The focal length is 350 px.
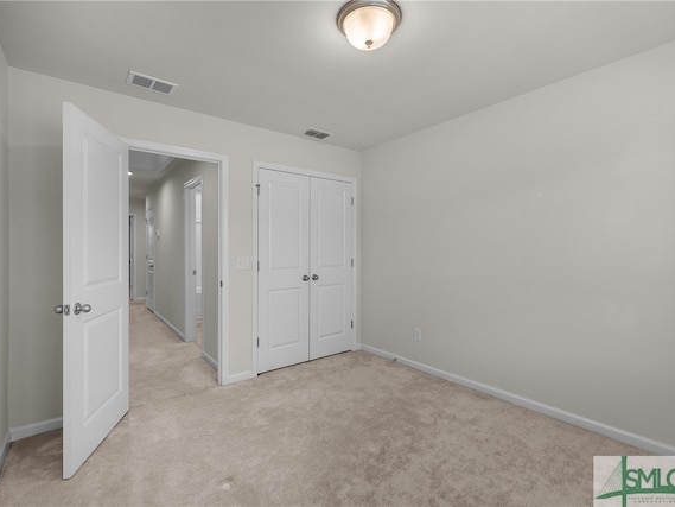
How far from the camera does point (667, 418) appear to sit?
214cm

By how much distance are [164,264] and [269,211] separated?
323 centimetres

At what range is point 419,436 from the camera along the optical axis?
2333 mm

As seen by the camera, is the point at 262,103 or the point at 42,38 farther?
the point at 262,103

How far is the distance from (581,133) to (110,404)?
371cm

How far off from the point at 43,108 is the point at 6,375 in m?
1.78

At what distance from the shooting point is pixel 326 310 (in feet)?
13.4

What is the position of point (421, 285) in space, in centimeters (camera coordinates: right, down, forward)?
(86, 33, 360)

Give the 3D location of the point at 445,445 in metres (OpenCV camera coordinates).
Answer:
(0.68, 1.21, 2.22)

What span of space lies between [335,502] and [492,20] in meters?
2.59

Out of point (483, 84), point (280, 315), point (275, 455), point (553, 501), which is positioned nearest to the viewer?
point (553, 501)

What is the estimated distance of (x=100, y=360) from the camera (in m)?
2.23

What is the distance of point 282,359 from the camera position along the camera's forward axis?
368 cm

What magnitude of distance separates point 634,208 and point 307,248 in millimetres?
2764

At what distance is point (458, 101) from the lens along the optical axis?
9.42ft

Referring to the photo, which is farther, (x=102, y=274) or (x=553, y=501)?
(x=102, y=274)

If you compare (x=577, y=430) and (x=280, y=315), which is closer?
(x=577, y=430)

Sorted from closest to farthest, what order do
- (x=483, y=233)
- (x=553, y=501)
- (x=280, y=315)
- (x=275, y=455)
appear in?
1. (x=553, y=501)
2. (x=275, y=455)
3. (x=483, y=233)
4. (x=280, y=315)

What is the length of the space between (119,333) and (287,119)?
2232 mm

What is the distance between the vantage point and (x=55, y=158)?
2413 mm

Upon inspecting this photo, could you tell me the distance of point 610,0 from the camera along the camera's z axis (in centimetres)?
172

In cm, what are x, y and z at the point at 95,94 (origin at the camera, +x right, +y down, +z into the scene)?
(-179, -118, 259)

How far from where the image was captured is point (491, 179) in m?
2.99
